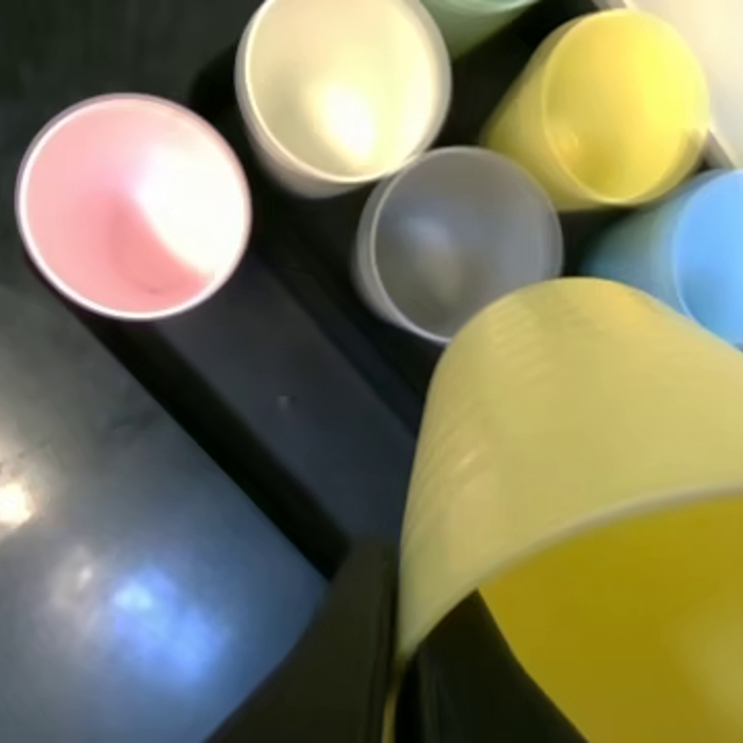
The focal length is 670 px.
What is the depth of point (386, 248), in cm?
28.7
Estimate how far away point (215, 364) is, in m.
0.307
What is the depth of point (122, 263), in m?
0.236
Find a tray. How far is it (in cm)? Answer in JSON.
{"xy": [259, 382], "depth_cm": 31.3}
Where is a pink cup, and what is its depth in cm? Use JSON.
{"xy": [135, 203], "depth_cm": 24.3}
